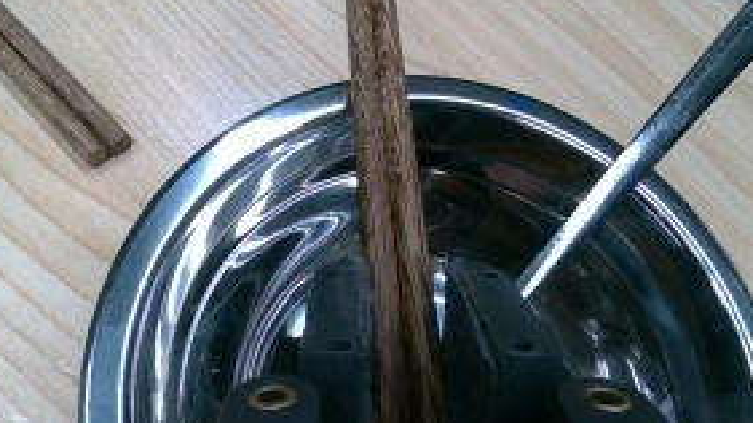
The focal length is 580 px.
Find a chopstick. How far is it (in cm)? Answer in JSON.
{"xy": [97, 137], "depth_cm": 16.3}
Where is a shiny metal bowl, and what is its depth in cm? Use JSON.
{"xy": [250, 218], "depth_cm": 12.0}
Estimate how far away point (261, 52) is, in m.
0.191
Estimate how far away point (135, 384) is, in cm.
9.9
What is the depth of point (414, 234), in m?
0.097
